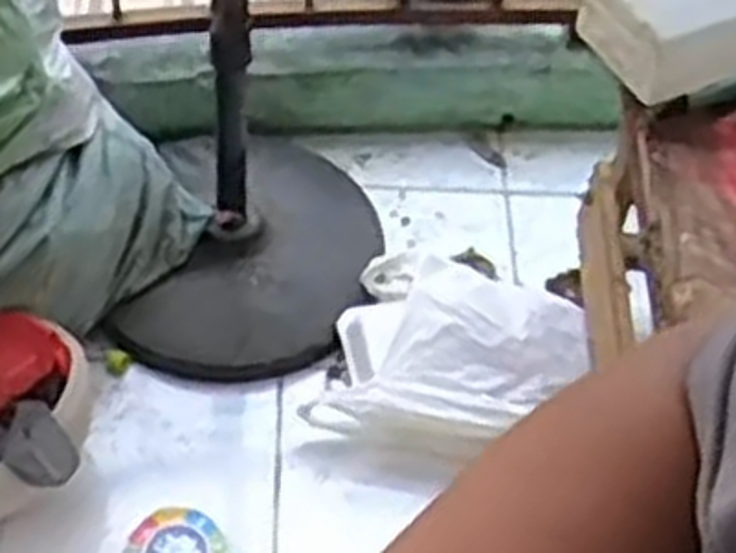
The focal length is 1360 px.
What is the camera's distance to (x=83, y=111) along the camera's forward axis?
154.5cm

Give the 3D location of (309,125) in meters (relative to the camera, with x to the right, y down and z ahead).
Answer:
(-0.078, -0.199, 1.784)

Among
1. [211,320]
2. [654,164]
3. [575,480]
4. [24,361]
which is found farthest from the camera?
[211,320]

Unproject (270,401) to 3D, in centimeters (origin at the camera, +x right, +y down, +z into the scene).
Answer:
(-11.4, 14.4, 160.0)

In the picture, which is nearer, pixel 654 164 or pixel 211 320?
pixel 654 164

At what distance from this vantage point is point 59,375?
144.9 cm

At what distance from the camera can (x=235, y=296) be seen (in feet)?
5.325

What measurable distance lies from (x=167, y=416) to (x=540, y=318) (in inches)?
17.51

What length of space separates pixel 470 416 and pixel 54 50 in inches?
24.59

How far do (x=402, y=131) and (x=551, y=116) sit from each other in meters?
0.216

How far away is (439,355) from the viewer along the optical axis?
1.533 metres

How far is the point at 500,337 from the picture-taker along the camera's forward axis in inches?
60.84

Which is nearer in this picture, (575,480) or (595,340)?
(575,480)

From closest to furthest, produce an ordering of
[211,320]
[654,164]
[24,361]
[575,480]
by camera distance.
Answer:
[575,480] → [654,164] → [24,361] → [211,320]

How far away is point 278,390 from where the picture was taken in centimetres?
160.9

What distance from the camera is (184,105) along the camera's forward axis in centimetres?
174.4

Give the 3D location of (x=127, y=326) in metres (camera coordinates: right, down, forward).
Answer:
(-0.279, 0.057, 1.578)

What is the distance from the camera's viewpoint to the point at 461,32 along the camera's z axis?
1.837 metres

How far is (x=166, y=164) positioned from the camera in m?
1.639

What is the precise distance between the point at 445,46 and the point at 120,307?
0.574 m

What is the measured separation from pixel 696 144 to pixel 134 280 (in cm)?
83.7

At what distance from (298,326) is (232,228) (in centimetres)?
14.1

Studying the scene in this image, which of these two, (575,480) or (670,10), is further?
(670,10)
